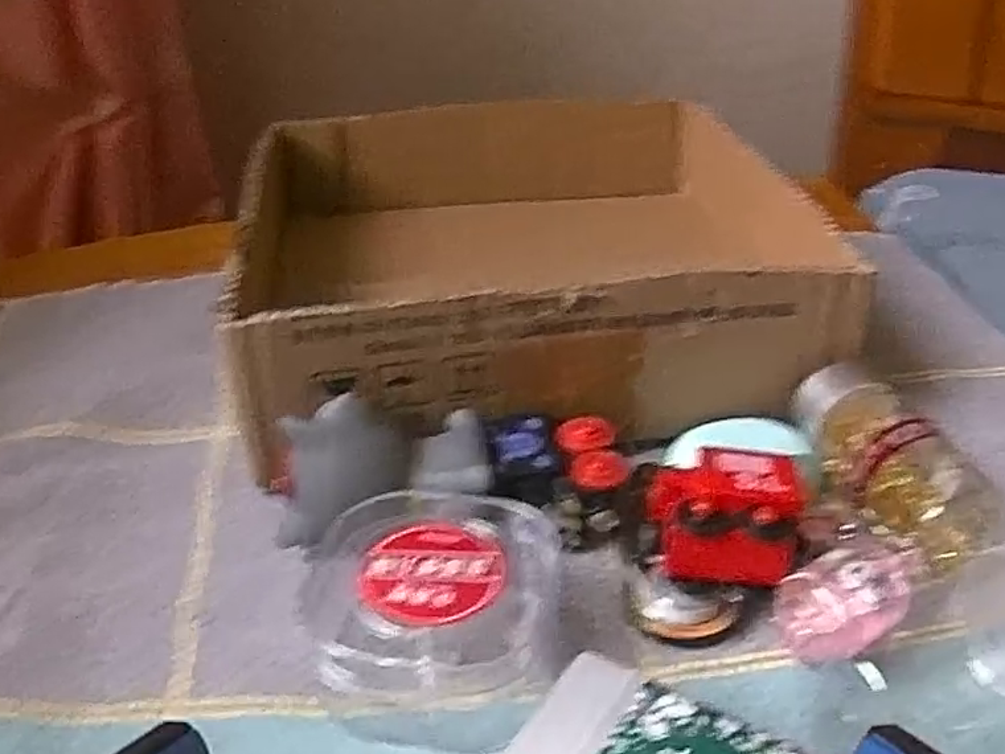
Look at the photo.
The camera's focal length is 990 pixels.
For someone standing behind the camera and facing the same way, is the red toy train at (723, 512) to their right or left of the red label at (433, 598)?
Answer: right
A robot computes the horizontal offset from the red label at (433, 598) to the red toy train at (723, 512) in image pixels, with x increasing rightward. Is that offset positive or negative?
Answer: positive
